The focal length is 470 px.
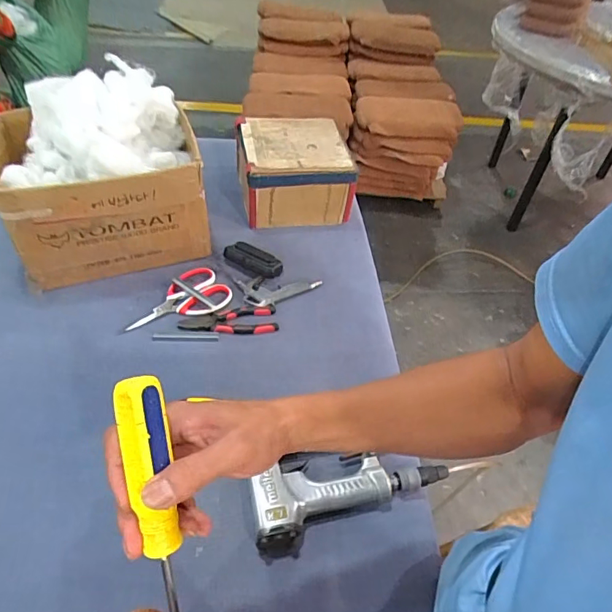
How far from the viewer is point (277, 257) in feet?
2.791

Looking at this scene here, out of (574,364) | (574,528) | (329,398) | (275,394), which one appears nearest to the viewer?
(574,528)

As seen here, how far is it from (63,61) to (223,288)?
72.90 inches

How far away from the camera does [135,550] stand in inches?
11.47

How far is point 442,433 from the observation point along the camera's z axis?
1.232ft

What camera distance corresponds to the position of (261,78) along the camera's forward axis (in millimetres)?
2056

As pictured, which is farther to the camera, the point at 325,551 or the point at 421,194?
the point at 421,194

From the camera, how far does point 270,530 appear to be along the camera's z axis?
0.509 metres

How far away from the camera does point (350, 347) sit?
0.745 metres

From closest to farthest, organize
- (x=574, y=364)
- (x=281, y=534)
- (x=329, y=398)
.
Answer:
(x=574, y=364), (x=329, y=398), (x=281, y=534)

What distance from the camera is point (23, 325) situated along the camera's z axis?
721mm

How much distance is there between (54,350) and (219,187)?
490 millimetres

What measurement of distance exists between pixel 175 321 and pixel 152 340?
48 millimetres

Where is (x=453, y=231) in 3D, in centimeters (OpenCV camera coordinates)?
(69.7, -35.1, 220.2)

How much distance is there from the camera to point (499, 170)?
8.191 feet

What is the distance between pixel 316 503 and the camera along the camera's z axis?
0.550 meters

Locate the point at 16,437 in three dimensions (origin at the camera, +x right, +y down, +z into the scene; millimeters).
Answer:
(-366, 166, 587)

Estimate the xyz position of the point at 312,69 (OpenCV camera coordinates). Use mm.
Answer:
(27, -1040, 2055)

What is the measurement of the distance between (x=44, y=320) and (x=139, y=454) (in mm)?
545

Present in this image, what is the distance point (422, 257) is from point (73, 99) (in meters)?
1.612

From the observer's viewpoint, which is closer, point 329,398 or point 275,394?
point 329,398

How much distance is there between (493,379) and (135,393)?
283 mm
